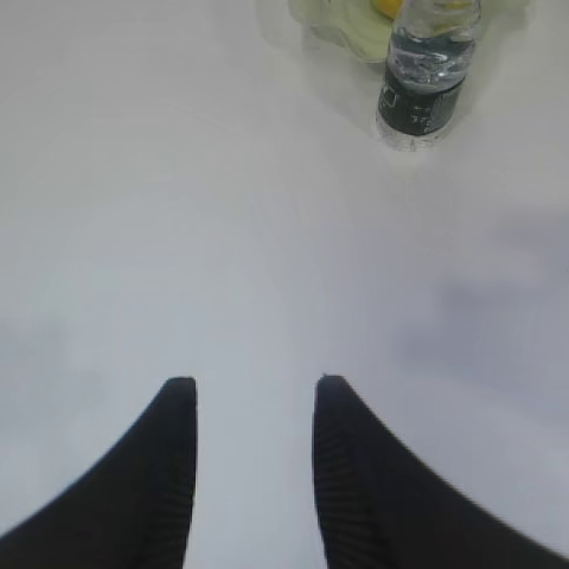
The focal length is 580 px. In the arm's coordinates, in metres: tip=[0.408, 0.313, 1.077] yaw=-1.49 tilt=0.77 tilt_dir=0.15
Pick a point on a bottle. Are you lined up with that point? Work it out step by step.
Bottle: pixel (432, 42)
Where the gripper would land, going straight down: (278, 483)
Error right in the picture ≈ 0.107 m
Error up in the picture ≈ 0.273 m
Picture right, in the arm's axes = (cos(yaw), sin(yaw)) = (cos(-1.49), sin(-1.49)) = (0.081, -0.997)
Picture up, in the arm's axes = (-sin(yaw), cos(yaw)) = (0.997, 0.081)
Move = error right × picture right + error up × picture up = 0.107 × (0.081, -0.997) + 0.273 × (0.997, 0.081) = (0.281, -0.085) m
Goal = tip + move = (0.408, 0.313) + (0.281, -0.085) = (0.689, 0.228) m
Distance to move = √(0.281² + (-0.085)²) = 0.294 m
Lined up (within 0.02 m)? 0.294 ≥ 0.02, so no
